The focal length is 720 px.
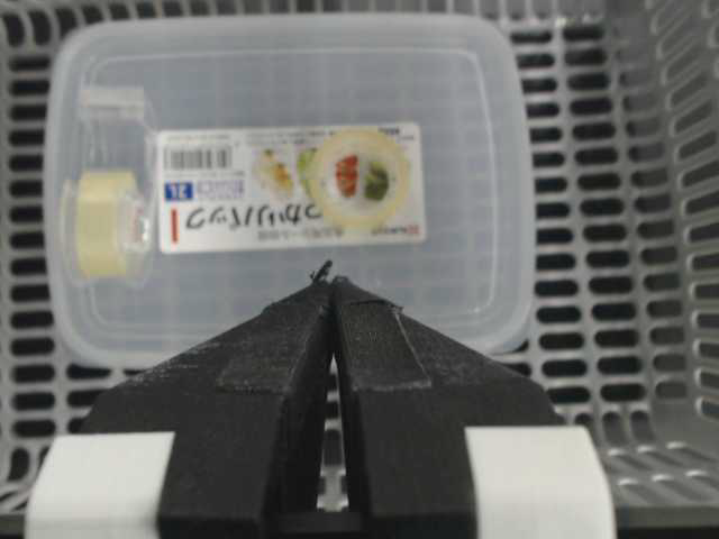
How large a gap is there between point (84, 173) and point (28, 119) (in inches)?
4.52

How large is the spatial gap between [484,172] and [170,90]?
0.141 meters

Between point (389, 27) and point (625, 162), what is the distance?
0.511 ft

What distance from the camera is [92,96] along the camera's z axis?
0.277 meters

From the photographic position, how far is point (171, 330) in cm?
29.6

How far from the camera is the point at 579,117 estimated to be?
1.277 feet

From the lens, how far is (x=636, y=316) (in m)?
0.375

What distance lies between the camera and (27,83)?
36.6 centimetres

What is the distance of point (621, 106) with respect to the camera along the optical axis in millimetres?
389

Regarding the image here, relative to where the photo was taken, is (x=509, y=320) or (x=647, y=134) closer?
(x=509, y=320)

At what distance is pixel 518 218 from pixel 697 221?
108 mm

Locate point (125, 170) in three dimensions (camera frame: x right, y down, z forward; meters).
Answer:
(-0.089, -0.038, 0.288)

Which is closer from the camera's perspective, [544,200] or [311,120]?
[311,120]

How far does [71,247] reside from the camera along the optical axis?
0.262 meters

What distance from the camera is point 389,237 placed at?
0.303 metres

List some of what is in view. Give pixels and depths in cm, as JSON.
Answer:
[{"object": "tape", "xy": [108, 222], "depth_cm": 26.6}]

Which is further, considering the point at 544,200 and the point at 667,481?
the point at 544,200

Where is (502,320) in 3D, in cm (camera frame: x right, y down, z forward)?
(6.6, 2.3, 30.0)
